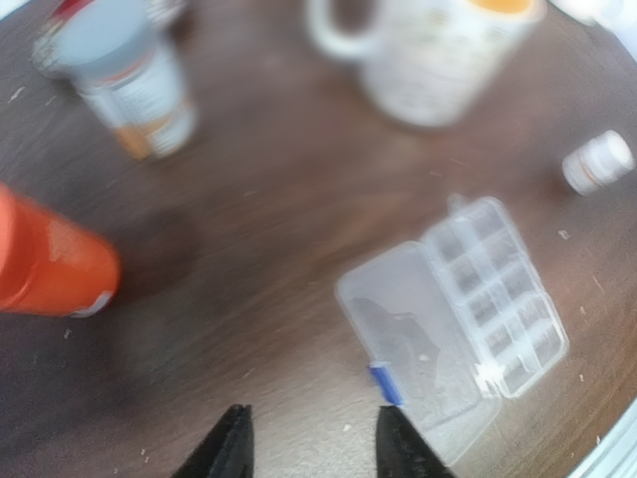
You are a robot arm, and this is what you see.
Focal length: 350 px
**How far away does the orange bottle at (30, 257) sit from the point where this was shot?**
4.6 inches or so.

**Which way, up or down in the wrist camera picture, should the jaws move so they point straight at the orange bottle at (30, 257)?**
Direction: up.

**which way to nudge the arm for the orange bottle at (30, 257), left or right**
Easy: left.

